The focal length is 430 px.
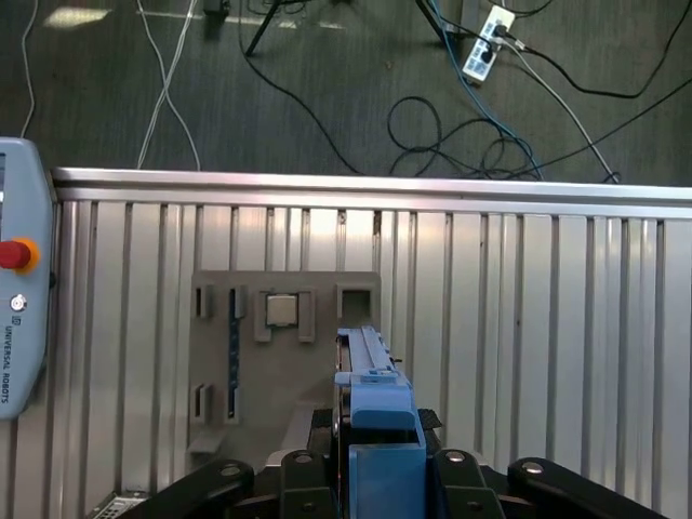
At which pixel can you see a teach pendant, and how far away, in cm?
[22,281], 44.4 cm

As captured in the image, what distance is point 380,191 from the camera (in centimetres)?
48.1

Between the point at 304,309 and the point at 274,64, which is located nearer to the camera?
the point at 304,309

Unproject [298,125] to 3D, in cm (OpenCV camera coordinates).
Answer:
(-13.9, -43.1, 133.6)

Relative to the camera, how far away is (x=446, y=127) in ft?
4.371

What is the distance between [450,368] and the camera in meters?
0.476

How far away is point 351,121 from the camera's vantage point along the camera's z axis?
1.335 m

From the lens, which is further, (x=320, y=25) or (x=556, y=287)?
(x=320, y=25)

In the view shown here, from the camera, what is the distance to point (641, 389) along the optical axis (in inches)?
18.71

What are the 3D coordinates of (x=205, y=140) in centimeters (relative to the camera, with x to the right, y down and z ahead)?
(-43.0, -38.9, 133.9)

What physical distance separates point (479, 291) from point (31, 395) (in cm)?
50.7

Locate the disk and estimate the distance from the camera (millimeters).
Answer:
[377, 402], 125 millimeters

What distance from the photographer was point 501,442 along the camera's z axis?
47.4 cm

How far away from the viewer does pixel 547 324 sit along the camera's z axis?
0.477 meters

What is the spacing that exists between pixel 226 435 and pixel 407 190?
33.3 cm

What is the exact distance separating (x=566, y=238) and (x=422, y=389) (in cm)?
23.4

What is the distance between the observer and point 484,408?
18.66 inches

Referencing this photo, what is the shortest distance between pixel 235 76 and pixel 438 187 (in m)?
1.094
